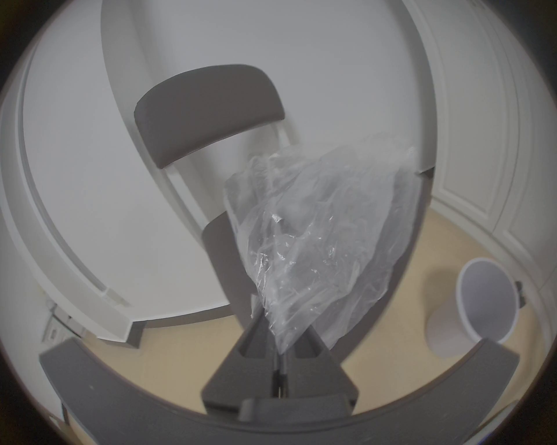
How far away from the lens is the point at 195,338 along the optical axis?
1.705 feet

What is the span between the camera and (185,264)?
0.404 m

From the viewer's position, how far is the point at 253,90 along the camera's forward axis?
1.056 feet

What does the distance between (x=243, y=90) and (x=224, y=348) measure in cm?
87.3

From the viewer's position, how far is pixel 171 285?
44.3 centimetres

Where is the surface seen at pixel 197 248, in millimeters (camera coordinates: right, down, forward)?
(-223, 72, 383)

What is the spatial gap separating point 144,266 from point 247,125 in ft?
1.771

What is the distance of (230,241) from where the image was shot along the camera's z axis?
0.252m

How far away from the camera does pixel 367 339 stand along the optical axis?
1.158ft

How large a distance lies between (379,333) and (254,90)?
0.820 metres

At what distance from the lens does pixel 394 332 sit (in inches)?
13.02

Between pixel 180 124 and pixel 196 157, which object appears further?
pixel 196 157

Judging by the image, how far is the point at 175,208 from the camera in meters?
0.323

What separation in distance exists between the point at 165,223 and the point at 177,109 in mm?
275

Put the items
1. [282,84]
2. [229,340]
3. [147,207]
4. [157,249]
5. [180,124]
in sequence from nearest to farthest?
[180,124] → [147,207] → [157,249] → [282,84] → [229,340]

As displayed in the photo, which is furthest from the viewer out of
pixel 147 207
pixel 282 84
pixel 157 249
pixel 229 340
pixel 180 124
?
pixel 229 340

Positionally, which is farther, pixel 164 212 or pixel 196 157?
pixel 196 157

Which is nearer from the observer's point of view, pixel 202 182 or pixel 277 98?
pixel 277 98

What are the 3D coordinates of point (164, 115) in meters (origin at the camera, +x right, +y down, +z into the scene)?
(-0.241, -0.228, 0.227)

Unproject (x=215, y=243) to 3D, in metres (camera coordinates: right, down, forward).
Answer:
(-0.116, 0.040, 0.265)

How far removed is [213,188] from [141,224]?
321 mm

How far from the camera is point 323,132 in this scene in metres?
0.550

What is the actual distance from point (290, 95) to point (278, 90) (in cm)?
4.9
